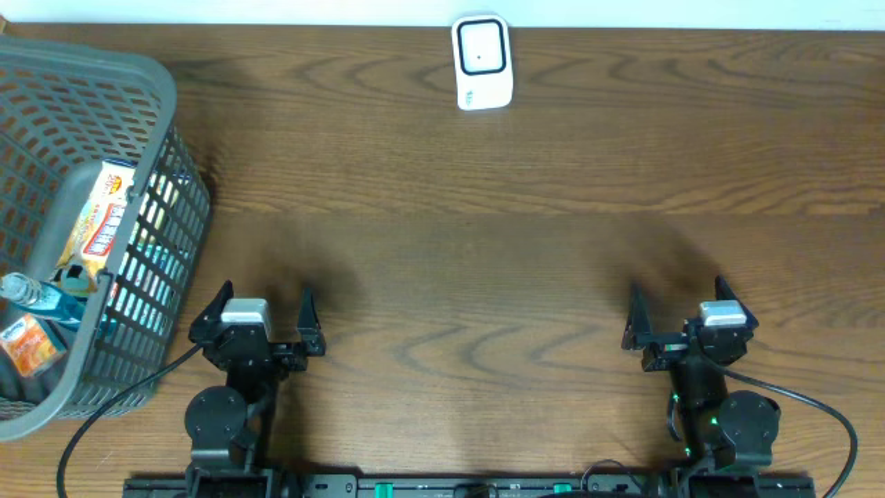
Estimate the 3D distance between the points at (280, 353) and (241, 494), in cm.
14.5
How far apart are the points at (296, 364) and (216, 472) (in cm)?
14.2
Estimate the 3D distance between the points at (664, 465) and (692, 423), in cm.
8.8
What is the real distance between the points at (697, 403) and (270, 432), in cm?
45.9
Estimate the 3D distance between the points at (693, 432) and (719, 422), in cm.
8.1
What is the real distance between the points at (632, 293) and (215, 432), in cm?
48.8
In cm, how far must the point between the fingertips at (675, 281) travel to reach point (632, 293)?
5.4
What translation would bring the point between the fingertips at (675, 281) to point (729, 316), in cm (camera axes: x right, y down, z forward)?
6.2, 4.1, -0.7
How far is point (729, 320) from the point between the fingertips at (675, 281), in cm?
7.7
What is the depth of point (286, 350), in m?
0.685
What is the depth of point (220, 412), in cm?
58.9
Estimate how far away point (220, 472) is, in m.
0.622
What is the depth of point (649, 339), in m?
0.702
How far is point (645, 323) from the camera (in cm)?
71.1
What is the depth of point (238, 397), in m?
0.596
